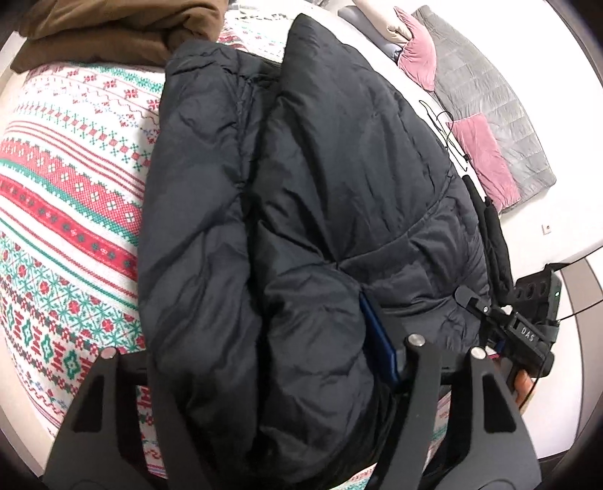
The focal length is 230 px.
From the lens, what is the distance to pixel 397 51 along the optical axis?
1024 millimetres

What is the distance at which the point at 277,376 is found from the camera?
0.066 metres

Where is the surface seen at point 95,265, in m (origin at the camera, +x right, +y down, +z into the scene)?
(-0.108, 0.015, 0.092)

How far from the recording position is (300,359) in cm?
7.1

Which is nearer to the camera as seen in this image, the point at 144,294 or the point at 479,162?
the point at 144,294

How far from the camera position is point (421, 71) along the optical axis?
3.656 ft

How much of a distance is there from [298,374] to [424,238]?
111 mm

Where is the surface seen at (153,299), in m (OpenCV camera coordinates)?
(-0.049, 0.021, 0.068)

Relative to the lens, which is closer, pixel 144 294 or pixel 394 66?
pixel 144 294

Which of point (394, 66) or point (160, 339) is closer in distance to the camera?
point (160, 339)

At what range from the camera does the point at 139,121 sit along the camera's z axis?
0.130m

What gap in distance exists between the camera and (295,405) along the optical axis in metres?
0.061

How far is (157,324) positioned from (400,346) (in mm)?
88

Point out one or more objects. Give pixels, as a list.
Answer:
- black puffer jacket [320,210]
- patterned knit blanket [68,196]

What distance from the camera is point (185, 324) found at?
6.8 cm

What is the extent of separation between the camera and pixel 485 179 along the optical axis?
3.425ft

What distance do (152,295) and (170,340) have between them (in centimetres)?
1.7

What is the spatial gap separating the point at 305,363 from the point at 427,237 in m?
0.109
